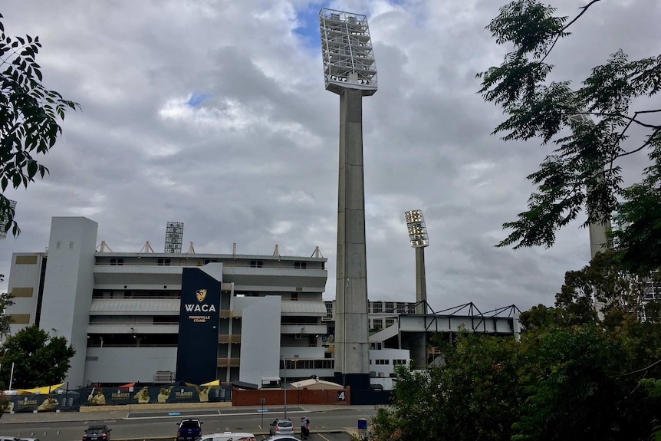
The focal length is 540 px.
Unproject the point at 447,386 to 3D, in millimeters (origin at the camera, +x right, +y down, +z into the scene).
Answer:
(2844, 4047, 13195)

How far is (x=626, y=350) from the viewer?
11766 millimetres

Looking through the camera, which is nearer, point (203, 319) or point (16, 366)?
point (16, 366)

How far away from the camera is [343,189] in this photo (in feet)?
214

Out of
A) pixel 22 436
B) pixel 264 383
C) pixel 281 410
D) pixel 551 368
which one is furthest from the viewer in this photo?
pixel 264 383

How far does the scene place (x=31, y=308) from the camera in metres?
72.8

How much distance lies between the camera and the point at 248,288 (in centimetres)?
7812

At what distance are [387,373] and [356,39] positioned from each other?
150 ft

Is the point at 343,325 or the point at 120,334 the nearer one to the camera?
the point at 343,325

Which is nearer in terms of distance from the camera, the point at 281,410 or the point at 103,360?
the point at 281,410

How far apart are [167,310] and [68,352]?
15.3 meters

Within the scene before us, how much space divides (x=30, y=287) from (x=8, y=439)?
5367 cm

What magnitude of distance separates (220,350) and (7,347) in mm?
25431

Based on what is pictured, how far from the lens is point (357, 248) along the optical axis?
63406mm

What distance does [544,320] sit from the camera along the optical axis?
3831cm

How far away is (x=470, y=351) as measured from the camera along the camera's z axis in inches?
544

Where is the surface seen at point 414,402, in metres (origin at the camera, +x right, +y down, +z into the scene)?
(2.07, 4.49, 13.39)

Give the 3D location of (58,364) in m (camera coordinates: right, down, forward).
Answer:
(-29.65, 15.73, 59.19)

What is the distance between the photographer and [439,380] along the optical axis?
13.5 metres

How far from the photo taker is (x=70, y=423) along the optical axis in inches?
1750

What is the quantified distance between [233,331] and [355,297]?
21.2 meters

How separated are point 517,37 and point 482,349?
297 inches

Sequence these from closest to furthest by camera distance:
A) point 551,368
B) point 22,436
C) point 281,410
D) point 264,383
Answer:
1. point 551,368
2. point 22,436
3. point 281,410
4. point 264,383
